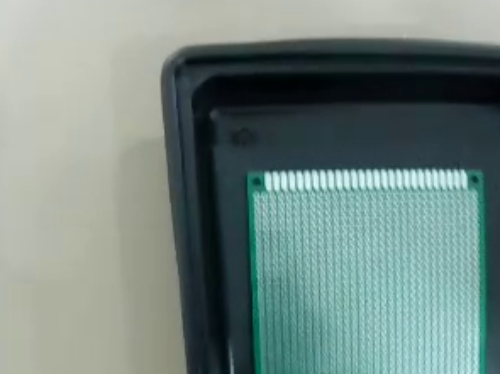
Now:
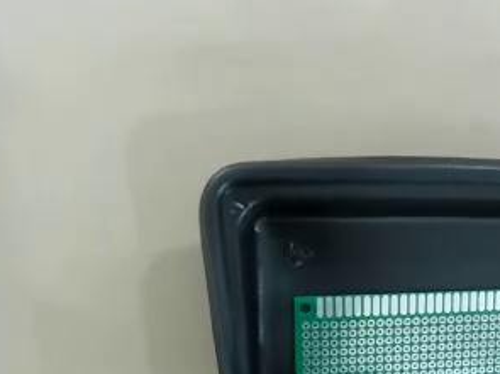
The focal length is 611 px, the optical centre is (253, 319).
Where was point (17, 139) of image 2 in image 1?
[32, 50]
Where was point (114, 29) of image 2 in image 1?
out of view
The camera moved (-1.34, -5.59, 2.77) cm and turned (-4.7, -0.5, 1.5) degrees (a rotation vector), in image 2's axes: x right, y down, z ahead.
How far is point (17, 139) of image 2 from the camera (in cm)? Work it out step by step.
Match in image 1: (32, 50)
Lens distortion: too large to triangulate
Depth ~ 14.7 cm
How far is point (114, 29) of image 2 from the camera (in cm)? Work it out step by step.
Match in image 1: out of view, so can't triangulate
Depth ~ 14.2 cm
